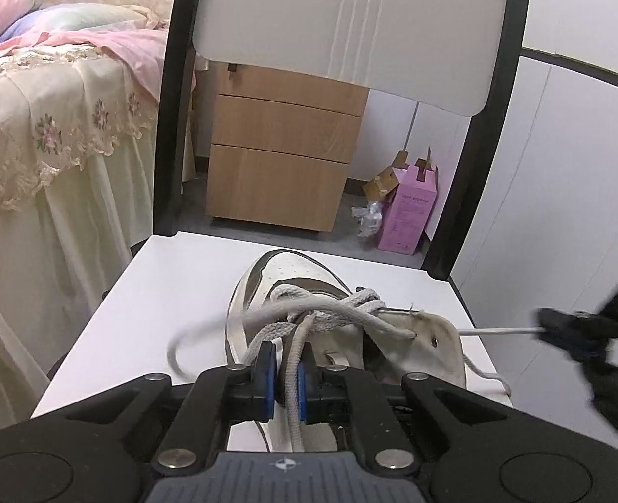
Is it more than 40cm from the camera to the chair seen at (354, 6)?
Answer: No
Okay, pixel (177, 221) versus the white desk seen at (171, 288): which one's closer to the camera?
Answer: The white desk seen at (171, 288)
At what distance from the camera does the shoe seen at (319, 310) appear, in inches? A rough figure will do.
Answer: 6in
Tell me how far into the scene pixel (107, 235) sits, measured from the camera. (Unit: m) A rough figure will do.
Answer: 0.55m
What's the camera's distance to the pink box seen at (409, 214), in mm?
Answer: 1164mm
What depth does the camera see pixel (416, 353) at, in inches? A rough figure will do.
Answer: 6in
